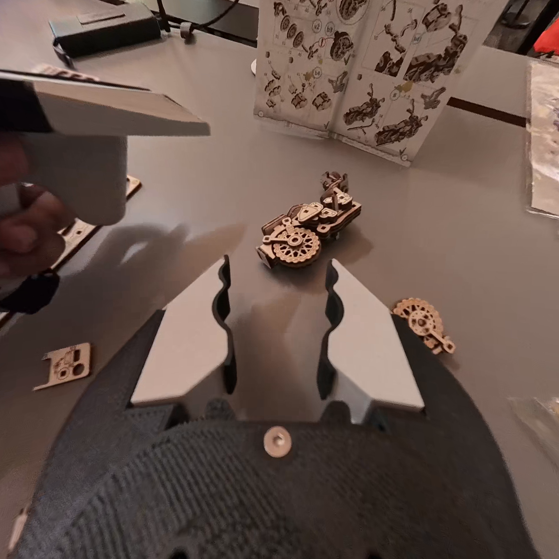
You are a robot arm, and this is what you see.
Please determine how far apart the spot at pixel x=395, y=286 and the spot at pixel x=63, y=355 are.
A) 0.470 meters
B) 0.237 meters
B)
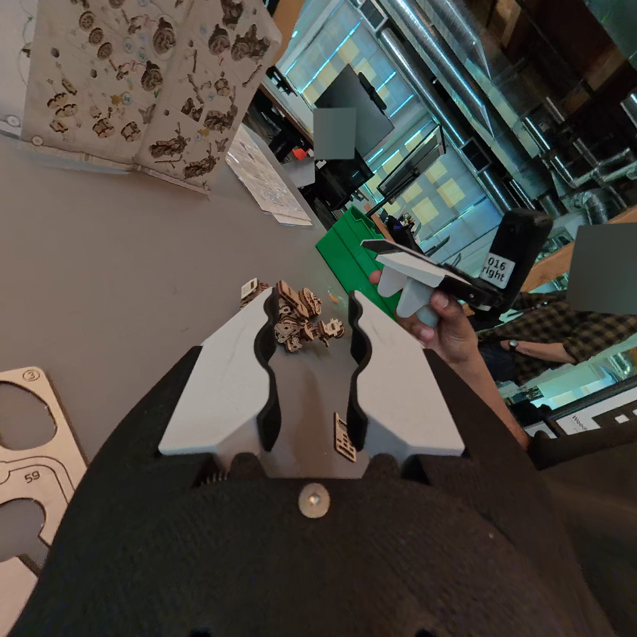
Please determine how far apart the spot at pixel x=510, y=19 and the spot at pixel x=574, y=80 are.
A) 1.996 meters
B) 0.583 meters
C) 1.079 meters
C)
